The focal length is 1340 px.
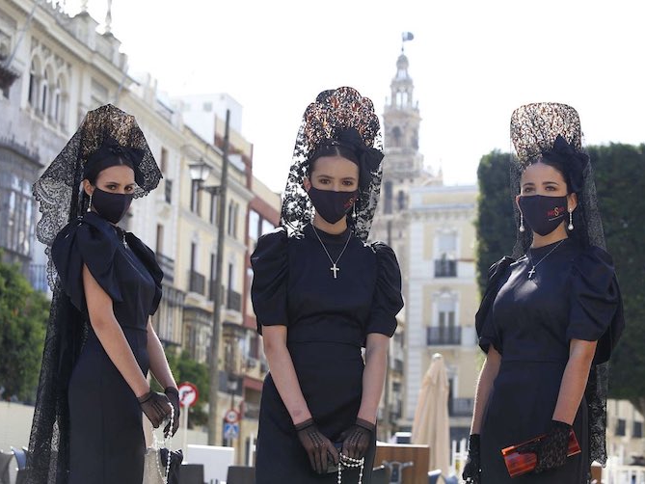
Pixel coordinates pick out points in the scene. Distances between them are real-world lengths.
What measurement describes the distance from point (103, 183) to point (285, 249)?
117cm

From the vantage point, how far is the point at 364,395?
542 cm

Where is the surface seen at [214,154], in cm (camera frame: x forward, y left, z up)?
(5348, 432, 349)

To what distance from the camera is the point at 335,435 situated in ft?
17.9

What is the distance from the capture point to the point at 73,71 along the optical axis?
39.5 m

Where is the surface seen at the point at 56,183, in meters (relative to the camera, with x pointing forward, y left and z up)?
(6.49, 1.29, 0.28)

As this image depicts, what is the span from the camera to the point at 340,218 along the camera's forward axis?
226 inches

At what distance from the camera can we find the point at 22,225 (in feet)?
113

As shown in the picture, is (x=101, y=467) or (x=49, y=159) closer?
(x=101, y=467)

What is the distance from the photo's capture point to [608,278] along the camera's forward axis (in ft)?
19.6

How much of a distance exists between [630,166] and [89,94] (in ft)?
53.4

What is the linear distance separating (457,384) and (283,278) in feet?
217

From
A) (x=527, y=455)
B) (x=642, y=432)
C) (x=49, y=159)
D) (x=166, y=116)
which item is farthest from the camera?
(x=642, y=432)

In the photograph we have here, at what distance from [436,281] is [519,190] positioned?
2607 inches

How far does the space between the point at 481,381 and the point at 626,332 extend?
28.5 metres

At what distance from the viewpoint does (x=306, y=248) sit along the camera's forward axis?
5726mm

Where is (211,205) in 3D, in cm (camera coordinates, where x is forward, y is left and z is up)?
(5433, 450, 147)

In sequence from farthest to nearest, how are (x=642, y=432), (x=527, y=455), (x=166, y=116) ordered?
(x=642, y=432)
(x=166, y=116)
(x=527, y=455)

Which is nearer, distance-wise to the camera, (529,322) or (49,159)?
(529,322)

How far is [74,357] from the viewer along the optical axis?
6.17m

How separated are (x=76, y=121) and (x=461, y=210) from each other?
114 ft

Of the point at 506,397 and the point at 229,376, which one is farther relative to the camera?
the point at 229,376

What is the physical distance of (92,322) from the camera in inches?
235
